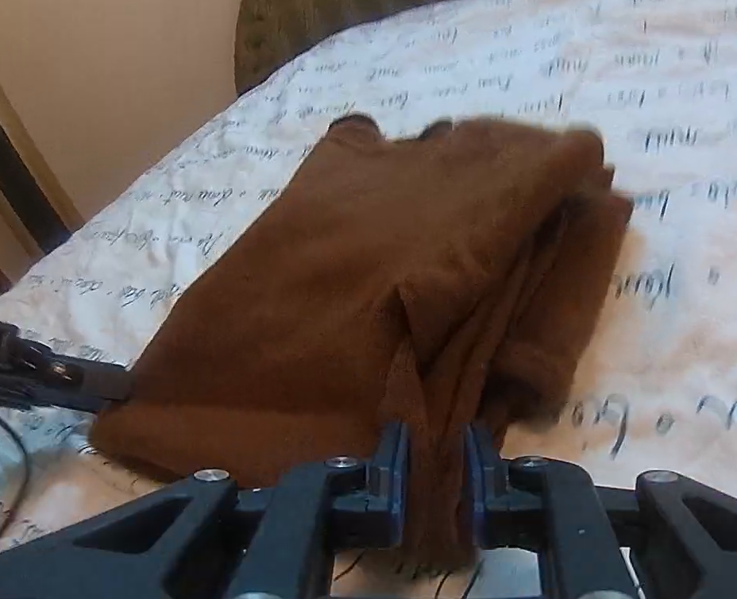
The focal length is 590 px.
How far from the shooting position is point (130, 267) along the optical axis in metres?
0.47

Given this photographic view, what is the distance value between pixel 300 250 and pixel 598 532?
0.601 feet

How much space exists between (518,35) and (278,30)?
0.70 metres

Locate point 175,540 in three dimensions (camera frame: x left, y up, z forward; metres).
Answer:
(0.026, -0.031, 0.070)

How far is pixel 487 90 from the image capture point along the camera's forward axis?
45.7 cm

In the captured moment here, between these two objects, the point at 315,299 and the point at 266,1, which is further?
the point at 266,1

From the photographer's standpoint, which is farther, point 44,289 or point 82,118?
point 82,118

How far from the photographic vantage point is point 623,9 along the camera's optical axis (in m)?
0.46

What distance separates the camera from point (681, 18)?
404 mm

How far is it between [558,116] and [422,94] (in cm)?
16.8

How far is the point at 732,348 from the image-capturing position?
17.0 centimetres

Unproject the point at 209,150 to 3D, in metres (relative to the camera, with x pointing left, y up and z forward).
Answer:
(0.175, 0.160, 0.618)

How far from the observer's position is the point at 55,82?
102.9 cm

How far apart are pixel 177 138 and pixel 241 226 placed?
2.690 ft

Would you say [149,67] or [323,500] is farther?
[149,67]

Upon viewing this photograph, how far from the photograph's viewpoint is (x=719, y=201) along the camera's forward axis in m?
0.23

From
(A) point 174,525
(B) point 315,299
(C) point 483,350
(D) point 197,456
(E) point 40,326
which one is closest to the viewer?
(A) point 174,525

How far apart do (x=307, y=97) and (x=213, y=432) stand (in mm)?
502

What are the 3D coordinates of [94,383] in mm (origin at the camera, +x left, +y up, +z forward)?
(117, -35, 233)

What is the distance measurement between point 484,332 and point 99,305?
377 millimetres

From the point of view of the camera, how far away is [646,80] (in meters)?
0.36

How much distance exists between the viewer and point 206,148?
2.055 ft

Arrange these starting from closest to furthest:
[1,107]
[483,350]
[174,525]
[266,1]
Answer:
1. [174,525]
2. [483,350]
3. [1,107]
4. [266,1]
